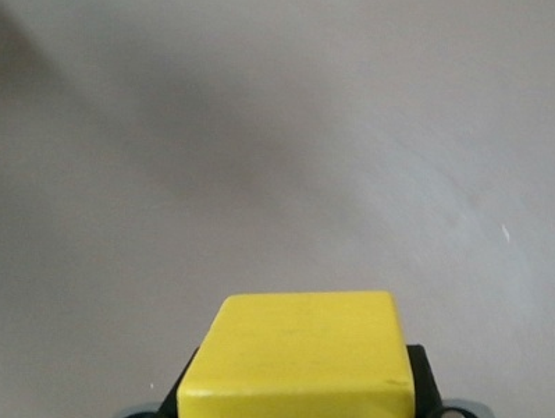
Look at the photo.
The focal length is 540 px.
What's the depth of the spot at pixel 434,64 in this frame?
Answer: 14.2 inches
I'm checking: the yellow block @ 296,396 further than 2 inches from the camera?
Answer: Yes
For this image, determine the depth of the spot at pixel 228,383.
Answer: 4.7 inches
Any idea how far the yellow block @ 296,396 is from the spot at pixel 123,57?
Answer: 12.8 inches
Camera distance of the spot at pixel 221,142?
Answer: 15.1 inches
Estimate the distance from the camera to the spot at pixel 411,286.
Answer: 15.2 inches
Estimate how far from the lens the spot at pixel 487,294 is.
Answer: 15.0 inches
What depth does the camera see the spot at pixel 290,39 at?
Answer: 14.5 inches
